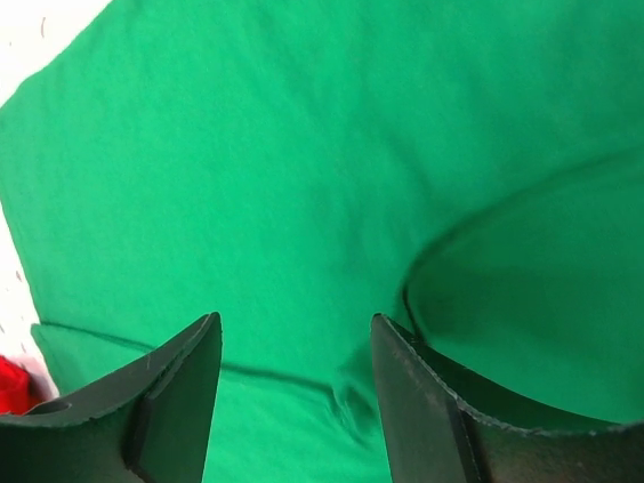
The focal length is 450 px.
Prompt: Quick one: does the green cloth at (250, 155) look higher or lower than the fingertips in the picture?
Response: Higher.

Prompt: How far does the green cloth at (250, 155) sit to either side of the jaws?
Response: Left 2.1 centimeters.

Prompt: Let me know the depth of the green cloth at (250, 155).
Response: Around 20.6 centimeters.

